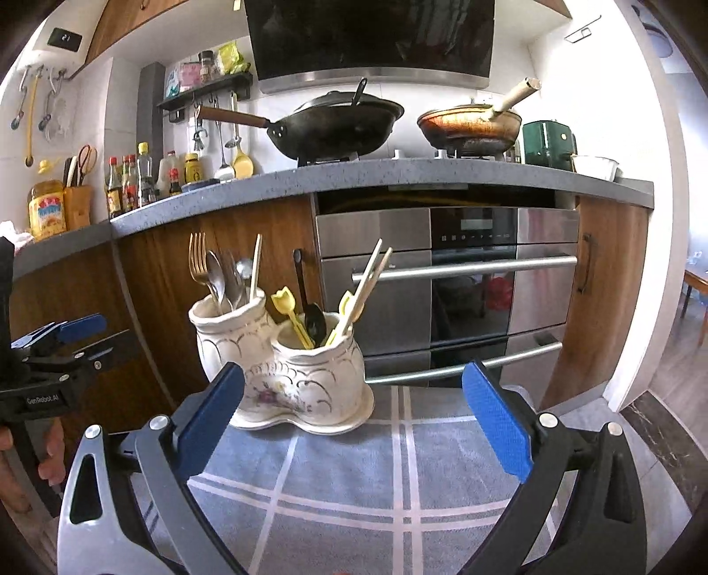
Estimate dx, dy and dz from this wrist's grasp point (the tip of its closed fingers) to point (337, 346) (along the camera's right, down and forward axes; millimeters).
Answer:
(-12, 13, 104)

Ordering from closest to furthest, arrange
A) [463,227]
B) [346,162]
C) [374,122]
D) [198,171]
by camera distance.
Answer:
[346,162], [463,227], [374,122], [198,171]

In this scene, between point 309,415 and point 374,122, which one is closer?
point 309,415

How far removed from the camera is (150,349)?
1.759 feet

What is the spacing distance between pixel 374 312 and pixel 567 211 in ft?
1.64

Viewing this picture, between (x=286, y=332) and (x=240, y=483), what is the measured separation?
0.561ft

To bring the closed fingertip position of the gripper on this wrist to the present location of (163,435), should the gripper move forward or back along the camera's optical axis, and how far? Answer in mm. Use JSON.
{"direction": "back", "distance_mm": 73}

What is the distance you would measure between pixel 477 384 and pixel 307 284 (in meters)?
0.42

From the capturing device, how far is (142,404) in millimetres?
487

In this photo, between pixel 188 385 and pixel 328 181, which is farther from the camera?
pixel 188 385

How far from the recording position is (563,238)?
18.43 inches

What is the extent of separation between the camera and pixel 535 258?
1.459 feet

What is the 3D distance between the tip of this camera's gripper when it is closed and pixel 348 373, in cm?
12.1

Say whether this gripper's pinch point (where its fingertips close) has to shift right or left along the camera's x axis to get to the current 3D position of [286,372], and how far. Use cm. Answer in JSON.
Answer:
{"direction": "left", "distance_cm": 5.9}

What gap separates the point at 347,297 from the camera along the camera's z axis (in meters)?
0.26

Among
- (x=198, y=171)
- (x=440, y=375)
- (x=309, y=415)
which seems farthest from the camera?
(x=198, y=171)

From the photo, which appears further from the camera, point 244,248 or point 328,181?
point 244,248

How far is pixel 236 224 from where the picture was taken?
44.9 centimetres

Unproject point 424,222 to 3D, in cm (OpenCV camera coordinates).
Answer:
(13.0, -12.0, 45.9)

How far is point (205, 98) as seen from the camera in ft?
2.50

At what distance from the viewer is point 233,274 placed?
0.28 metres

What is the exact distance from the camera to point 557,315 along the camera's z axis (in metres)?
0.53

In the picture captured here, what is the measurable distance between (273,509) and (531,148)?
126.7 centimetres

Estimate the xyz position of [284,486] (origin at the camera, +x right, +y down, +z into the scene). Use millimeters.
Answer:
(-63, 189, 206)

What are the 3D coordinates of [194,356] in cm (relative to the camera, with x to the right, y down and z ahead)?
(-36.2, 15.4, 54.3)

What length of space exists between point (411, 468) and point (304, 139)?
66.0 cm

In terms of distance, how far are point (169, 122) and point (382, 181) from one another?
1.07 m
